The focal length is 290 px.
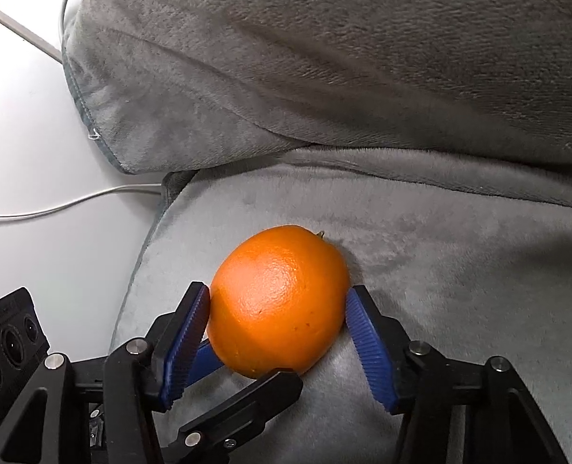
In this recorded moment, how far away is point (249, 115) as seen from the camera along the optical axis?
17.0cm

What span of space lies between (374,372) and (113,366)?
0.242 ft

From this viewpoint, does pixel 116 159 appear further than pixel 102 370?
Yes

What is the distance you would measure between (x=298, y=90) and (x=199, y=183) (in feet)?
0.55

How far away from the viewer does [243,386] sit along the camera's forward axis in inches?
6.09

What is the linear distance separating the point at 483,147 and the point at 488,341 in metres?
0.08

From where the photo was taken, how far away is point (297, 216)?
183 mm

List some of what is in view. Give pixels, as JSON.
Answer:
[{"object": "thin white cable", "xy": [34, 212]}]

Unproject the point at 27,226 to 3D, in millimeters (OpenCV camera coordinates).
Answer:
(-249, -1, 202)

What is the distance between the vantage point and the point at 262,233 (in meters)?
0.13

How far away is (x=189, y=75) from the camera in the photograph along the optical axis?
0.15 metres

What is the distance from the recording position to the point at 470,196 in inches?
4.71

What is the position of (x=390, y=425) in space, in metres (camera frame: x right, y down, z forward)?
(0.046, 0.084, 0.101)

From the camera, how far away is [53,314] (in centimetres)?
22.5

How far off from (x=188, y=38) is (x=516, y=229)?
0.17 metres

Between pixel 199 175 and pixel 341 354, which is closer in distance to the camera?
pixel 341 354

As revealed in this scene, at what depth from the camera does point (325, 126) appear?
15.1cm

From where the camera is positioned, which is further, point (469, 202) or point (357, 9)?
point (469, 202)
